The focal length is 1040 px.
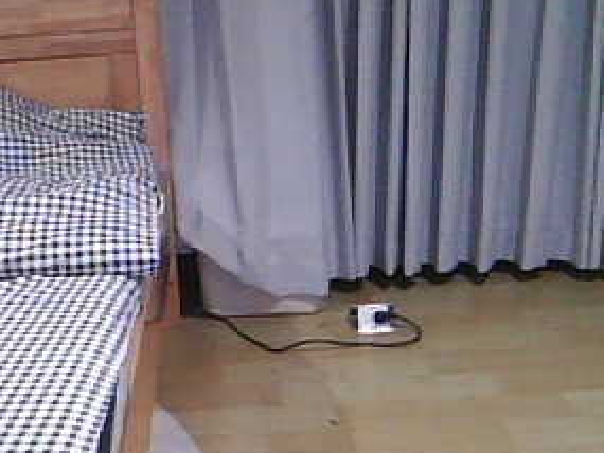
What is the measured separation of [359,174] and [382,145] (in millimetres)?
90

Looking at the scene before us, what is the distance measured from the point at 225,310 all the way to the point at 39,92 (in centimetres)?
71.2

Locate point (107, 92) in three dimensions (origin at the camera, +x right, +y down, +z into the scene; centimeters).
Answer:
(-40.4, -28.1, 217.9)

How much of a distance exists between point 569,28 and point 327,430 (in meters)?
1.437

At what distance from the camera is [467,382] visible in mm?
2172

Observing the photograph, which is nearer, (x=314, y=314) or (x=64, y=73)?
(x=64, y=73)

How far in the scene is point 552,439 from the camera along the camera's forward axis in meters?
1.946

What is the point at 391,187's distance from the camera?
2634 mm

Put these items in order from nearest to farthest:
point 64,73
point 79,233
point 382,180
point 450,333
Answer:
1. point 79,233
2. point 64,73
3. point 450,333
4. point 382,180

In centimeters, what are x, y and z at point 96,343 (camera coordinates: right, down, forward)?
(-24.7, 14.2, 125.3)

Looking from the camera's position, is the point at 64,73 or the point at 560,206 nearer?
the point at 64,73

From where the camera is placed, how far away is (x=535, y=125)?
2659 millimetres

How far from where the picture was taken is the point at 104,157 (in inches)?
73.69

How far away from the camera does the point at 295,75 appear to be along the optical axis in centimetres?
240.3

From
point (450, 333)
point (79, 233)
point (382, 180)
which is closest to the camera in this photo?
point (79, 233)

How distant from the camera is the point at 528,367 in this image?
2.247 metres

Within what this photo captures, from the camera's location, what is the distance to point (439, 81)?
102.85 inches

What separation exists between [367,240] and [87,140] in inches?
34.61

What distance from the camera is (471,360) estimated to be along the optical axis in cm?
228.6

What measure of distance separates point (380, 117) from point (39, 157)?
965 millimetres

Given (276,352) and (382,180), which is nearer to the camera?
(276,352)

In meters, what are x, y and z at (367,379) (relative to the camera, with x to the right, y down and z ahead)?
(0.136, 0.318, 2.186)

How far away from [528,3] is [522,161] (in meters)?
0.463
